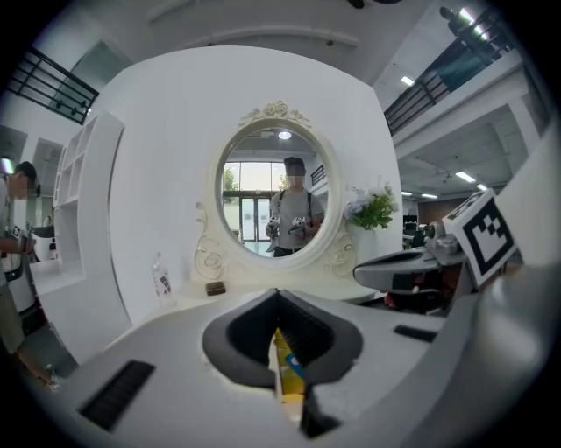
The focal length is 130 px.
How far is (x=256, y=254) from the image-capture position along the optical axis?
49.7cm

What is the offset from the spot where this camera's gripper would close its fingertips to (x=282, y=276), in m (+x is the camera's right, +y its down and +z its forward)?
(0.007, 0.145, 0.379)

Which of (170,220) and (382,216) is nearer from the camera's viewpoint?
(382,216)

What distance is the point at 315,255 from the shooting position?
19.10 inches

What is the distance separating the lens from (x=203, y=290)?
412 mm

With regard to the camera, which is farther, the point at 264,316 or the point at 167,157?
the point at 167,157

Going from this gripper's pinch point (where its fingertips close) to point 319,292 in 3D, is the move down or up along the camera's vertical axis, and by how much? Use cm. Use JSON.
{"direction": "down", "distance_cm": 18.2}

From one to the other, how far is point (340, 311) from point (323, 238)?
441 millimetres

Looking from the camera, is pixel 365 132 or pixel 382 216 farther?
pixel 365 132

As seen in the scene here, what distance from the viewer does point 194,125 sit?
0.46 m

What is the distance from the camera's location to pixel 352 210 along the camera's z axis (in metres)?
0.42

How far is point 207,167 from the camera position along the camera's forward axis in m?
0.46

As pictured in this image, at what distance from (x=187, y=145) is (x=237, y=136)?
231mm

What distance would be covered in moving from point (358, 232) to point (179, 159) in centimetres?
81.8

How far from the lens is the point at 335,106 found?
493mm

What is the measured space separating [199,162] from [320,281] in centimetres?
68.6

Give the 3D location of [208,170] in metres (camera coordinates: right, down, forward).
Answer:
(-0.272, -0.211, 0.454)

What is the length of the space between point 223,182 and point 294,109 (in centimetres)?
43.1

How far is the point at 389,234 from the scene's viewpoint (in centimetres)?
54.3

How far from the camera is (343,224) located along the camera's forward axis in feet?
1.62

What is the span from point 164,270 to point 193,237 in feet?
0.56

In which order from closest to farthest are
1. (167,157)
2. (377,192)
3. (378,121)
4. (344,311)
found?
(344,311), (377,192), (167,157), (378,121)

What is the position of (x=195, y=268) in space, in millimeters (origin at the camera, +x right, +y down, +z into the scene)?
(-330, 174, 464)

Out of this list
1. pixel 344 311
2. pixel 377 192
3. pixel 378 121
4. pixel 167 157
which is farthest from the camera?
pixel 378 121

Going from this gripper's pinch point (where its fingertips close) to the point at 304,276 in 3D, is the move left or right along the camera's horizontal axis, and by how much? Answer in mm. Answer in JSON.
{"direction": "right", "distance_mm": 94}

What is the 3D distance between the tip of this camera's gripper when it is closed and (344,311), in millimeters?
54

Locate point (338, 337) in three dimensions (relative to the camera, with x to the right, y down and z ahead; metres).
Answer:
(0.027, 0.050, 0.045)
